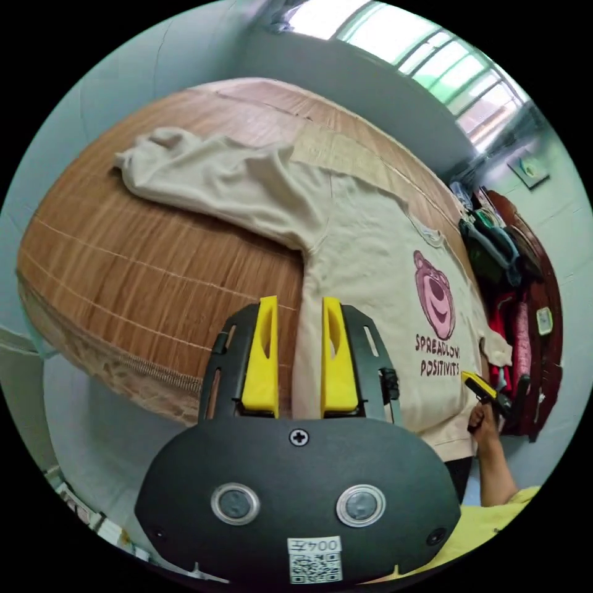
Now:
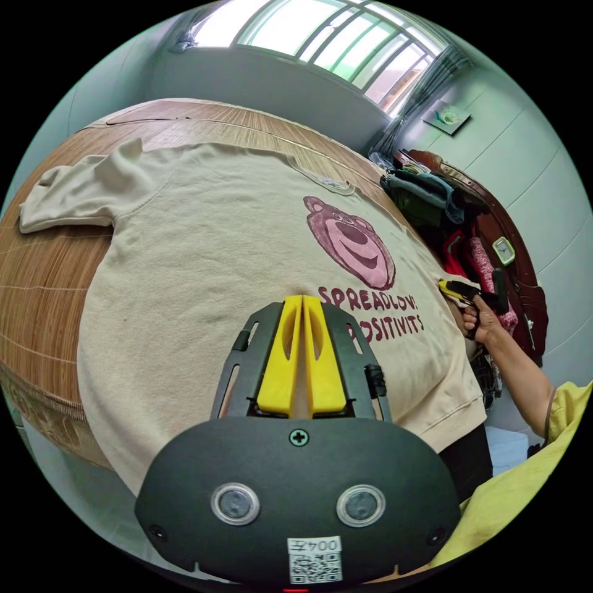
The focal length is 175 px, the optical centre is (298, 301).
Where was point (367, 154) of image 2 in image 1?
[449, 181]
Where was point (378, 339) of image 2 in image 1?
[433, 374]
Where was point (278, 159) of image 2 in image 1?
[397, 203]
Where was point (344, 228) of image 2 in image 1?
[432, 285]
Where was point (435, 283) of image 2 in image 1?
[478, 339]
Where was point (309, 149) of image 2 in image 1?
[410, 183]
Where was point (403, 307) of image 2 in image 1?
[451, 355]
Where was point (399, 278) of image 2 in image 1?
[455, 331]
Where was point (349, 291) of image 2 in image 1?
[428, 339]
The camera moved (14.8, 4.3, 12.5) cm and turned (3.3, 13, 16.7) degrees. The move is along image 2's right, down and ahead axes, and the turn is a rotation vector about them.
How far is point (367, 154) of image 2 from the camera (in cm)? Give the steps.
Same point in image 1: (449, 181)
Lens distortion: too large to triangulate
Depth by eye ≈ 166.7 cm
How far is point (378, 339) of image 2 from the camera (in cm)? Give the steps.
Same point in image 1: (433, 374)
Lens distortion: too large to triangulate
Depth by eye ≈ 22.7 cm
